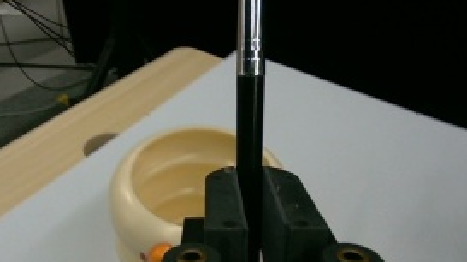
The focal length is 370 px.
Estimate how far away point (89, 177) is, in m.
0.336
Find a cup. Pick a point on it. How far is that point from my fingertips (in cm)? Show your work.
Where the fingertips would meet: pixel (250, 197), depth: about 11.4 cm
Cup: pixel (165, 168), depth: about 24.1 cm
Ahead = object depth - fingertip depth = 24.1 - 11.4 = 12.7 cm
Right of the fingertips: about -4.5 cm
Down from the fingertips: about -1.0 cm
Straight-line distance = sqrt(ahead^2 + right^2 + down^2) = sqrt(12.7^2 + (-4.5)^2 + (-1.0)^2) = 13.5 cm
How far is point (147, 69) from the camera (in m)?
0.526
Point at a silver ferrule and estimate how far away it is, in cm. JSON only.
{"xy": [250, 48], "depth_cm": 9.3}
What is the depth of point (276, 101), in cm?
44.8
